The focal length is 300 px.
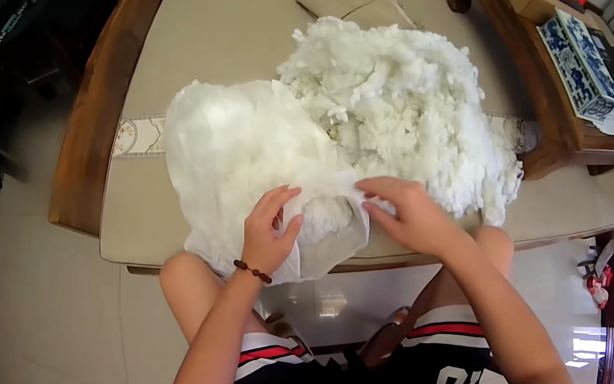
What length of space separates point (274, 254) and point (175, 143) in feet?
0.882

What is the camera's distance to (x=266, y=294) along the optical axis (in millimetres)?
1080

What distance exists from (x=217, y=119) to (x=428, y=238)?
37.8 centimetres

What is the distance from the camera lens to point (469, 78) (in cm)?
45.2

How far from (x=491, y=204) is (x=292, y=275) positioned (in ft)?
1.378

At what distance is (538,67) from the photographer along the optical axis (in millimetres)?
479

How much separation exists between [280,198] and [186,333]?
0.284 meters

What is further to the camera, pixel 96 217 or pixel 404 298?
pixel 404 298

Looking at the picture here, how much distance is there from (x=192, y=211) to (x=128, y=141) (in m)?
0.278

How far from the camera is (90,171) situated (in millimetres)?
519

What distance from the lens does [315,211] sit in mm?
537

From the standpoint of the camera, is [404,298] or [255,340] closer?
[255,340]

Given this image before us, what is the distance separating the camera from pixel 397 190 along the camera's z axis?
36.0 centimetres

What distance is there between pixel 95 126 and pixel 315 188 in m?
0.502

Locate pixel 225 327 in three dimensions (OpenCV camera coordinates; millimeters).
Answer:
(-116, 188, 379)

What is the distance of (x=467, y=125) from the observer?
18.90 inches

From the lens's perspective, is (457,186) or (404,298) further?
(404,298)

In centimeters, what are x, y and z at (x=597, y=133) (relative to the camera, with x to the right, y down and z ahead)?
(63.1, -13.3, 41.2)

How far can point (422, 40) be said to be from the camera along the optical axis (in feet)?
1.230

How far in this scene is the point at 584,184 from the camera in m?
0.618

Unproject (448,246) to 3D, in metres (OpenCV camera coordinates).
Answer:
(0.172, 0.067, 0.334)
